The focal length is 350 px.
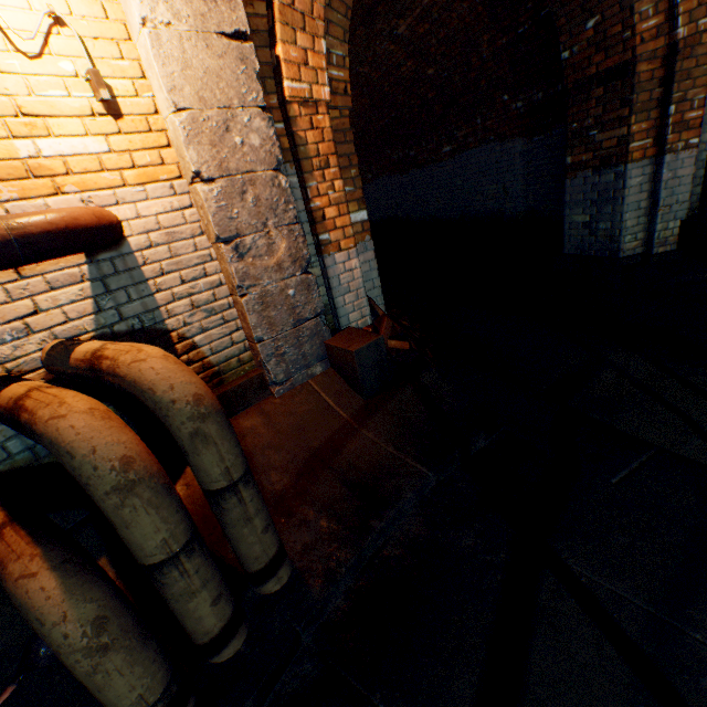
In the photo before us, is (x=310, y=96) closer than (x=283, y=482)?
No

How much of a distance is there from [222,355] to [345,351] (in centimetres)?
96

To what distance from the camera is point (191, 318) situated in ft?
8.30

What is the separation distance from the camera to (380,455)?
2494mm

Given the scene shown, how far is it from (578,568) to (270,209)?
2.81 metres

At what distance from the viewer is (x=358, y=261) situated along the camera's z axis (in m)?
3.24

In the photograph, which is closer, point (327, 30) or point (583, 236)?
point (327, 30)

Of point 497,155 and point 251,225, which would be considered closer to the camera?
point 251,225

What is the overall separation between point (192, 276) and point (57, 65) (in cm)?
124

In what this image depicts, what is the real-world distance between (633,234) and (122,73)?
540 cm

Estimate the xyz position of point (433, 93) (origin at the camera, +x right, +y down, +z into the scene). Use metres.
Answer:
(1.71, -5.54, 7.53)

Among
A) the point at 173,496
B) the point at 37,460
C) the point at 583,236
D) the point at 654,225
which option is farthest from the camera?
the point at 583,236

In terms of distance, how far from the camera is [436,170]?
8.71m

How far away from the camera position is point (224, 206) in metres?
2.37

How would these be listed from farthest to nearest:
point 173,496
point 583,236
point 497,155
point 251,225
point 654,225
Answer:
point 497,155
point 583,236
point 654,225
point 251,225
point 173,496

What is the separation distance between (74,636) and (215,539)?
957mm

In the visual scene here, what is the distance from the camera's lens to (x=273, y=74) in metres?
2.60

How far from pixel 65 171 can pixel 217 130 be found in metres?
0.89

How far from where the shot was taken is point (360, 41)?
23.5 feet

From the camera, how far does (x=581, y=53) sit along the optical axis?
162 inches

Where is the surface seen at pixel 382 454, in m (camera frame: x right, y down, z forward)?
(0.21, 0.71, 2.50)

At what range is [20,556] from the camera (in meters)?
1.21

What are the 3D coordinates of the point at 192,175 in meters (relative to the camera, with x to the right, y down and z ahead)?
(-1.02, -1.14, 2.25)
